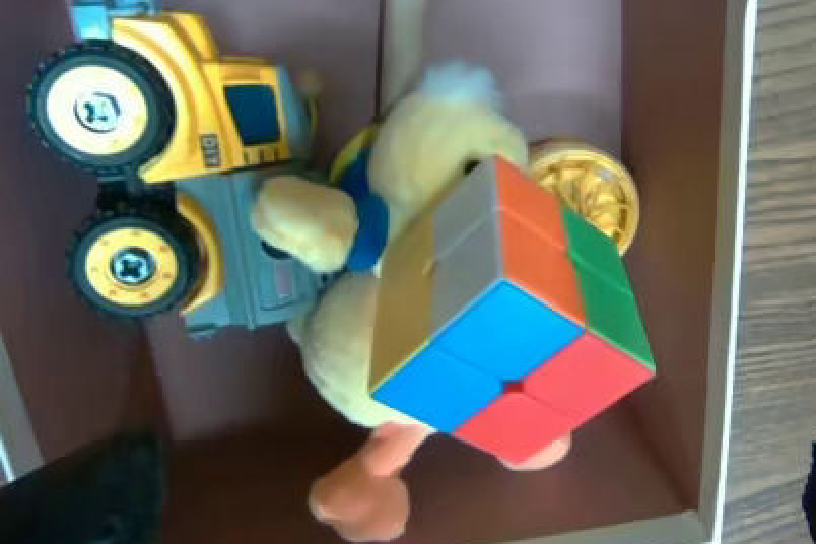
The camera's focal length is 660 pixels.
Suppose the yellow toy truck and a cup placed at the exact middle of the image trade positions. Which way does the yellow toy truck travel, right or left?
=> right
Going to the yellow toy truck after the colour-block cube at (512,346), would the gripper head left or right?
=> left
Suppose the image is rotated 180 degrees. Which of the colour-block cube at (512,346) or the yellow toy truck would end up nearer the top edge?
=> the colour-block cube
